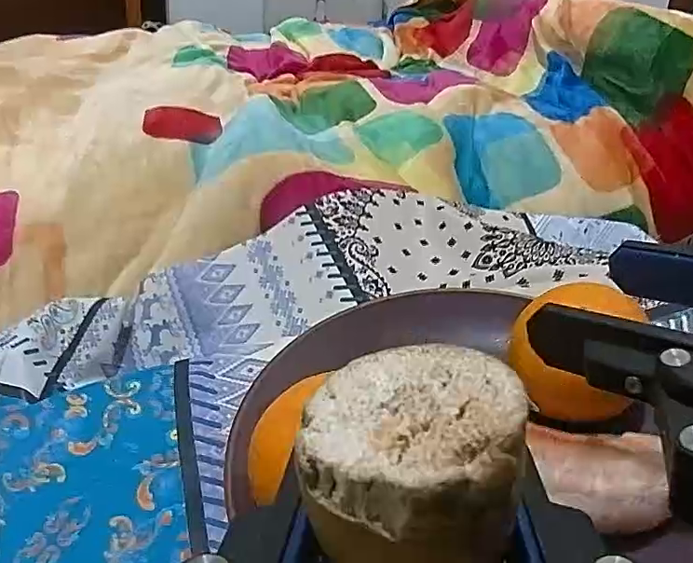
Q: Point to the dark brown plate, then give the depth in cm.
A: (x=413, y=317), 27.0 cm
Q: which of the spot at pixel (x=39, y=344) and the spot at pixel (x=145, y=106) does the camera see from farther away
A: the spot at pixel (x=145, y=106)
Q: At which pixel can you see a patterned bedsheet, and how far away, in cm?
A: (x=12, y=489), 20.8 cm
